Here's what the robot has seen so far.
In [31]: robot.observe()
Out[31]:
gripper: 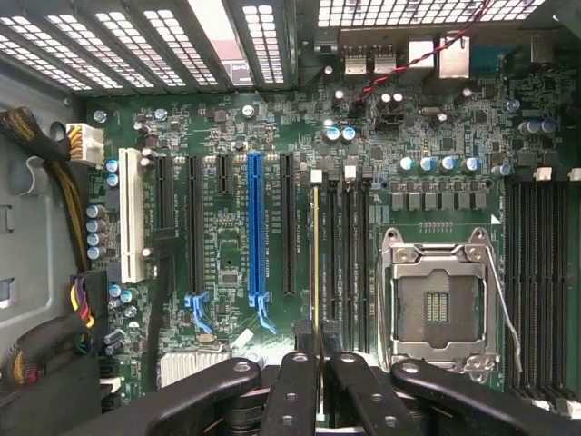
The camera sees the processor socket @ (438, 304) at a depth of 23 centimeters.
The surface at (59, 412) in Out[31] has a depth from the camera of 18 centimeters.
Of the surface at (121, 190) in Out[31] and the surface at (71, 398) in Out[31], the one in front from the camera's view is the surface at (71, 398) in Out[31].
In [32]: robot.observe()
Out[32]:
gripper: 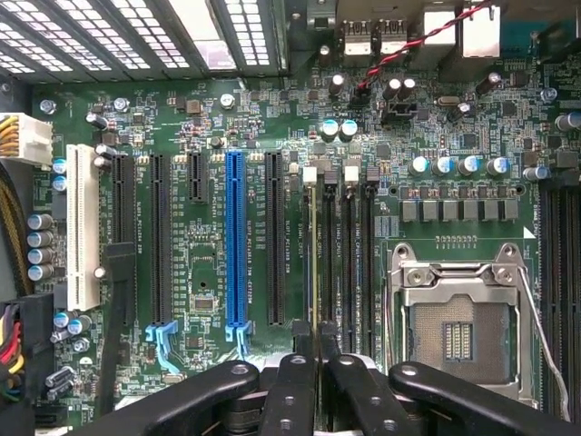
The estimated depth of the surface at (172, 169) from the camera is 19 centimeters.
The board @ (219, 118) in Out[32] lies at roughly 19 centimeters from the camera.
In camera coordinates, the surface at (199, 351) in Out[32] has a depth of 19 centimeters.
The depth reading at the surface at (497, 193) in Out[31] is 23 centimeters.
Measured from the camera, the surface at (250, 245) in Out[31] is 23 centimeters away.
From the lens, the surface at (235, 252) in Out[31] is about 24 centimeters away.
